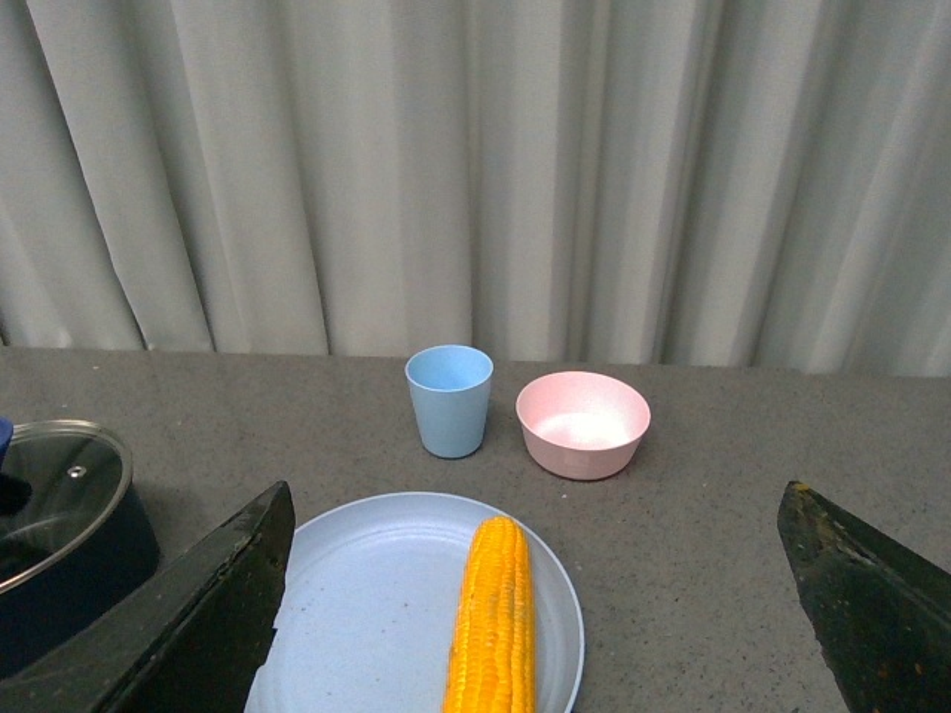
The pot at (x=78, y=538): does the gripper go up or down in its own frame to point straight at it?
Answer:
Down.
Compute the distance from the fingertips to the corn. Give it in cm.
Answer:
26.4 centimetres.
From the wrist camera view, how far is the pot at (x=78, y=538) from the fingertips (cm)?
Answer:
37.0 centimetres.
